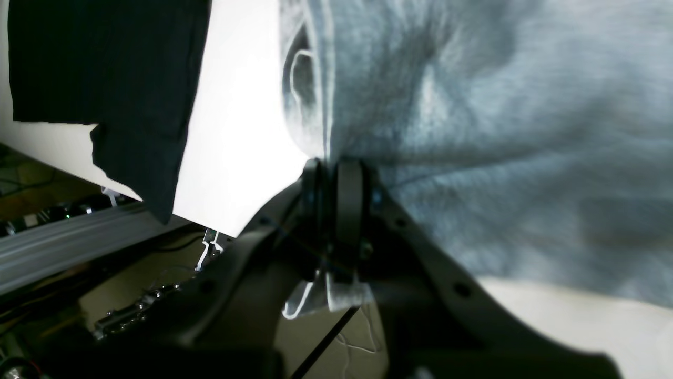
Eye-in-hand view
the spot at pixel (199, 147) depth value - 0.337 m
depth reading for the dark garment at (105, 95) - 0.415 m
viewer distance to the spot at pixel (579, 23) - 0.131 m
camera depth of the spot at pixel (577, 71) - 0.132 m
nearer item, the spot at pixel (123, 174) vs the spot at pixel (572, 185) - the spot at pixel (572, 185)
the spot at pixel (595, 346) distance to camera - 0.176 m
